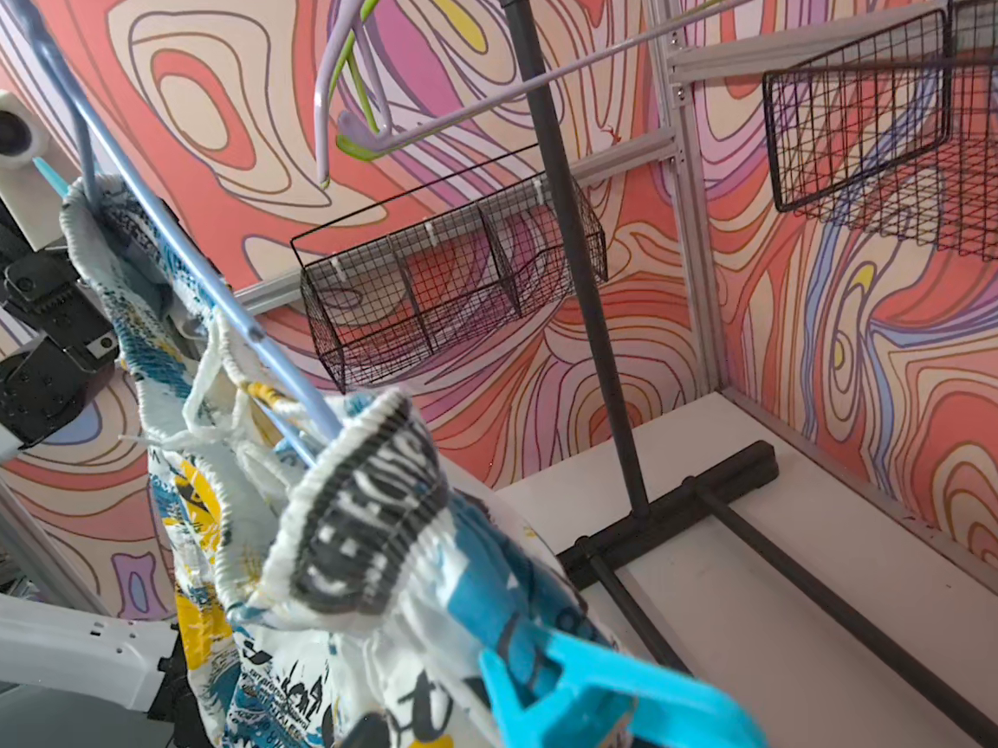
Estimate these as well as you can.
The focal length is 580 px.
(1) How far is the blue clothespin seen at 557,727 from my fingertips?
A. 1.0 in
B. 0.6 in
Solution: B
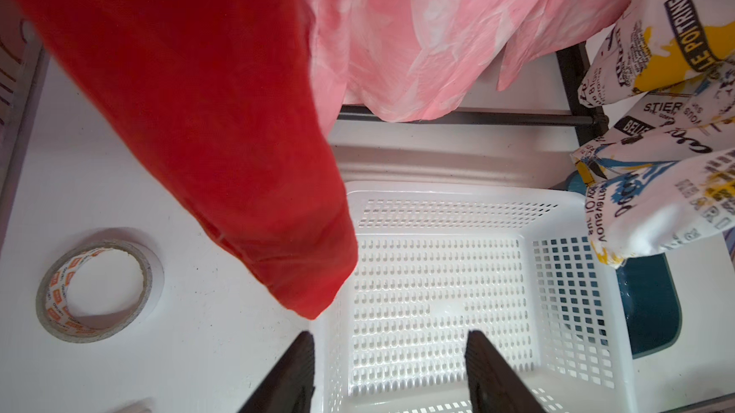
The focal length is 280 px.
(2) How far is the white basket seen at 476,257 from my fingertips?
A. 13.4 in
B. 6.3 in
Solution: A
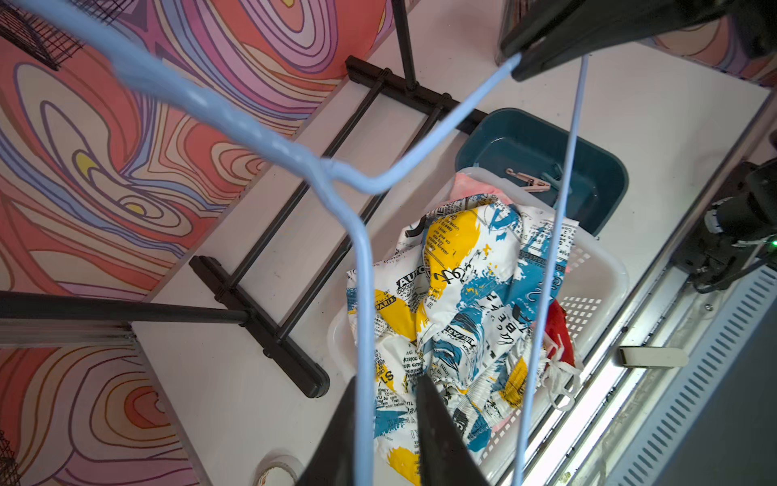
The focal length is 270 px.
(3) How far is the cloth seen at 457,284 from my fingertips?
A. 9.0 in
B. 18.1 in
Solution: A
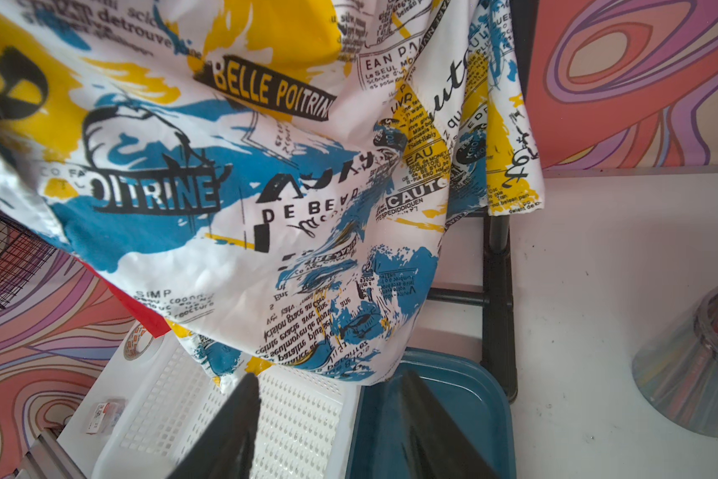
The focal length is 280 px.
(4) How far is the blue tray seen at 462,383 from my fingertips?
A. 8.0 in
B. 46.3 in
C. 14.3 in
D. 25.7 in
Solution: C
